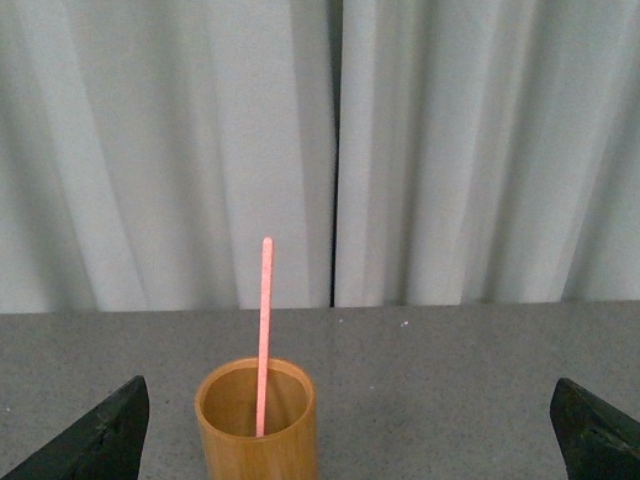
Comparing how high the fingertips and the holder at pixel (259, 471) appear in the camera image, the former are higher.
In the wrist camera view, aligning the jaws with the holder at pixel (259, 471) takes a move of 34 millimeters left and 190 millimeters down.
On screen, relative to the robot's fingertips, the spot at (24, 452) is lower.
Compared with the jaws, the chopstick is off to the left.
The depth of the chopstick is 358 millimeters.
